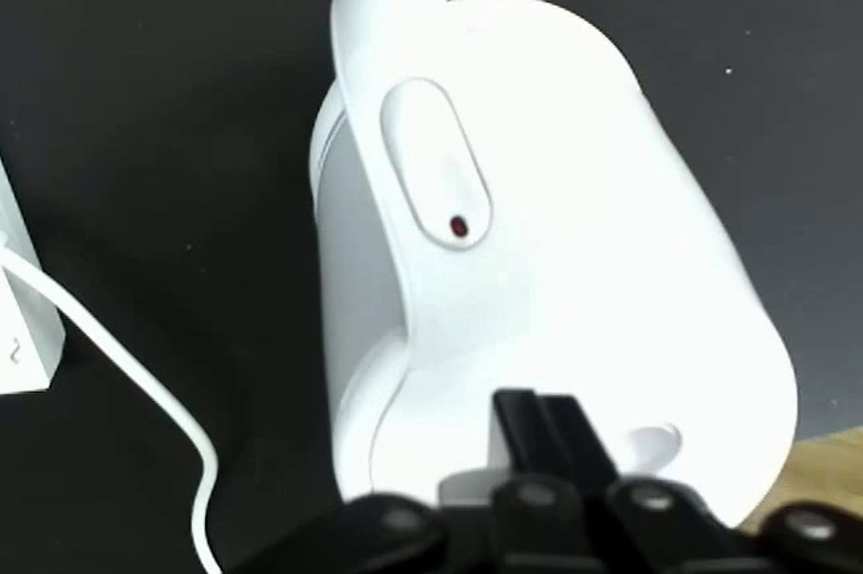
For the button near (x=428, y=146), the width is 0.018 metres.
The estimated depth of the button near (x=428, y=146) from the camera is 0.223 metres.
